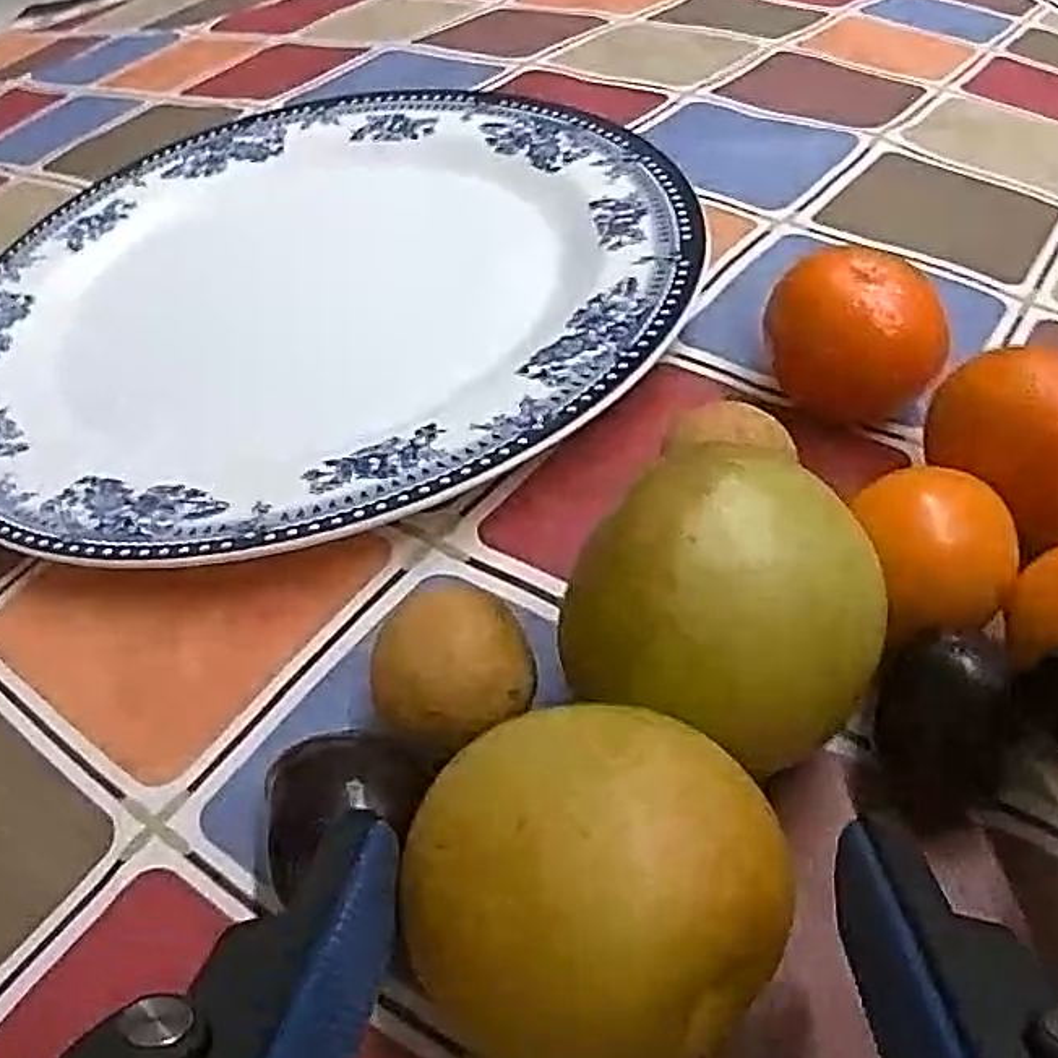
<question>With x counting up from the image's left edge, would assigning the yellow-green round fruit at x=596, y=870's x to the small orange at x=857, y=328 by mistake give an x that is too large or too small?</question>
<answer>too small</answer>
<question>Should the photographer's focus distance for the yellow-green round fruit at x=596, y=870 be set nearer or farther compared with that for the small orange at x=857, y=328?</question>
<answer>nearer</answer>
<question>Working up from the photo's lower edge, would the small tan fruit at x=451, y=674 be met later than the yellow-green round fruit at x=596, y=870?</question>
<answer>yes</answer>
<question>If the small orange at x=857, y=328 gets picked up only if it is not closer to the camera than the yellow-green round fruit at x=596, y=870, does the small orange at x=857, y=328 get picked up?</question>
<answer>yes</answer>
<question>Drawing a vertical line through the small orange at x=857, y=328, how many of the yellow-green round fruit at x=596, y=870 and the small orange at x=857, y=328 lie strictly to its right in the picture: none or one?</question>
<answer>none</answer>
